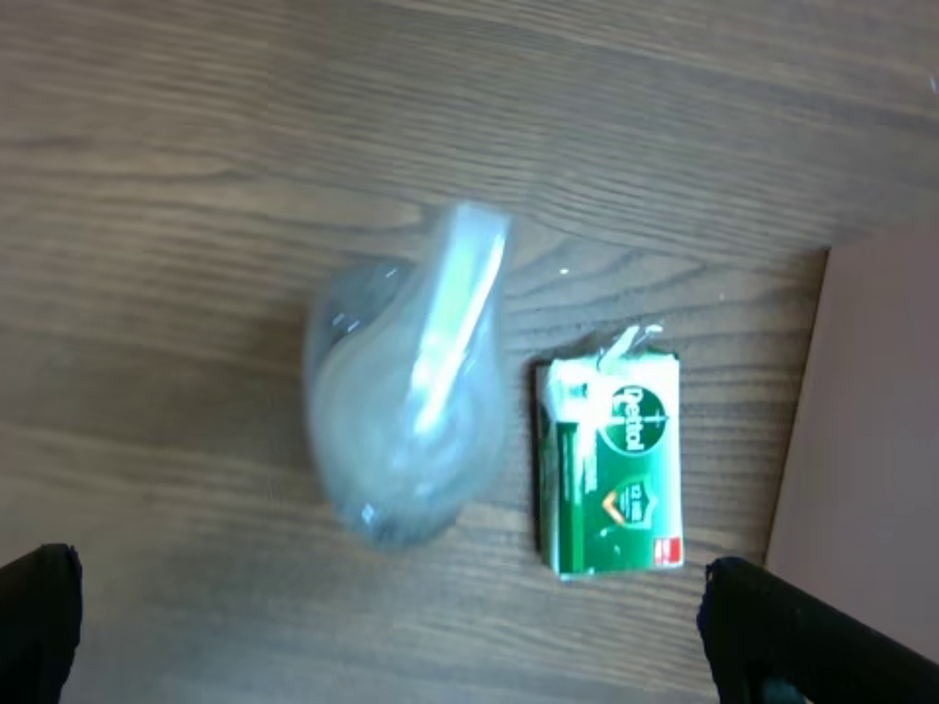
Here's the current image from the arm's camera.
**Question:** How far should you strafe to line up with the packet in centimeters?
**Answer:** right: 8.9

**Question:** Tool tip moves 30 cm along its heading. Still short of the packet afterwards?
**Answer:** Nope.

